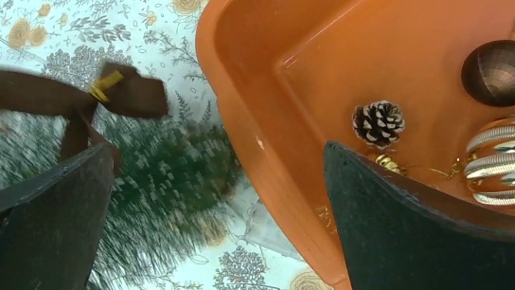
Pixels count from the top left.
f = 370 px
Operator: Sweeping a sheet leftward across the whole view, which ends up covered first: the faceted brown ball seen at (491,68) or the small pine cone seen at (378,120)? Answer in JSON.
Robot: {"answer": "the faceted brown ball"}
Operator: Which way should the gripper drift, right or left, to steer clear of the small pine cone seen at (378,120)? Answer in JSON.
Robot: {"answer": "left"}
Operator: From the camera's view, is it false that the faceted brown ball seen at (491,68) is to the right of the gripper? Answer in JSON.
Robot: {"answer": "no"}
